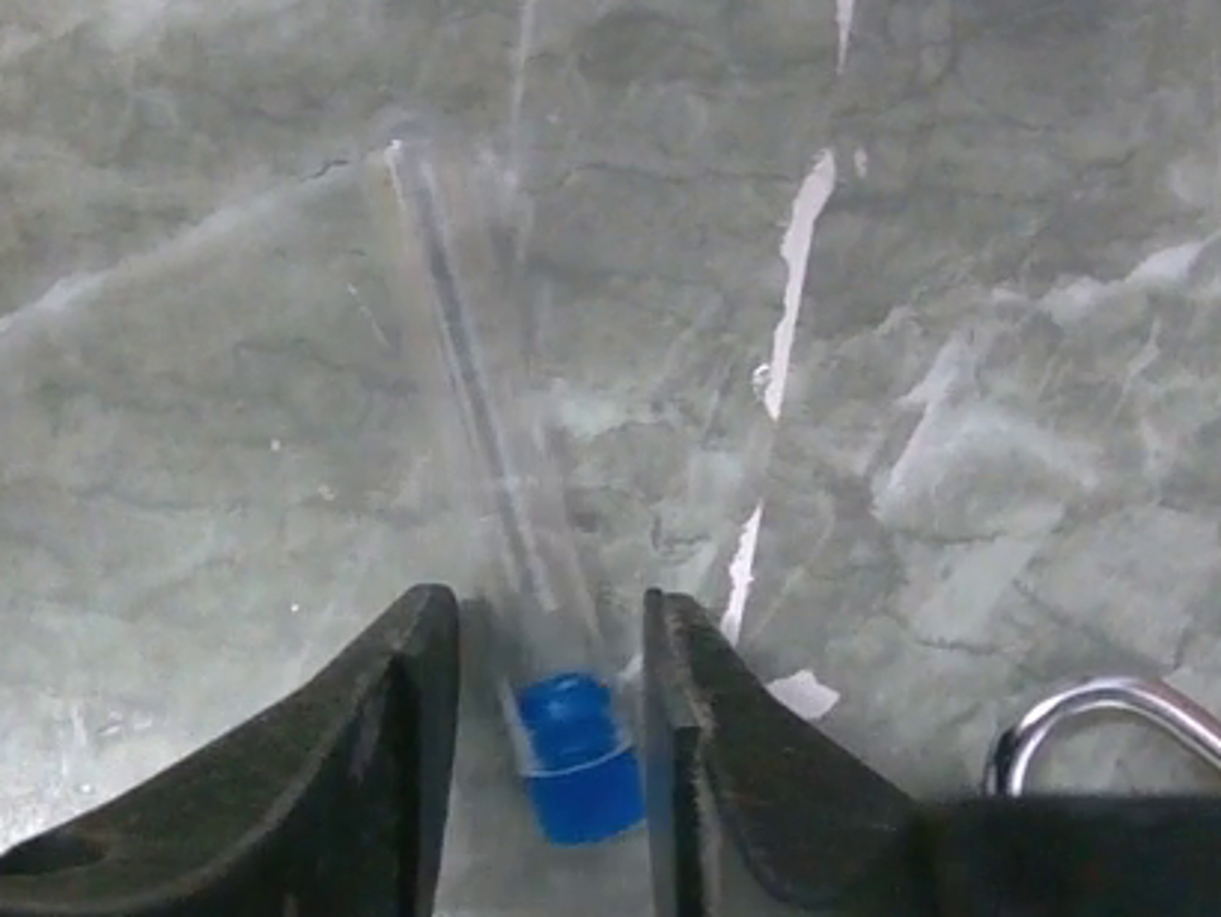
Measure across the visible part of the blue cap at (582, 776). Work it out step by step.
Real span ≈ 2.0 cm
Edges: (549, 677), (603, 838)
Span in pixels = sqrt((603 - 549)^2 + (838 - 677)^2) = 170 px
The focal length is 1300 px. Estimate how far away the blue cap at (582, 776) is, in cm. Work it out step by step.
Distance = focal length * real span / span in pixels = 1300 * 2.0 / 170 = 15.3 cm
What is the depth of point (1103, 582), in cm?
15.1
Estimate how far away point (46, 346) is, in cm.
15.4
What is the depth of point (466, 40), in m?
0.149
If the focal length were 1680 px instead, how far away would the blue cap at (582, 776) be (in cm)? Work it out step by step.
Distance = focal length * real span / span in pixels = 1680 * 2.0 / 170 = 19.8 cm
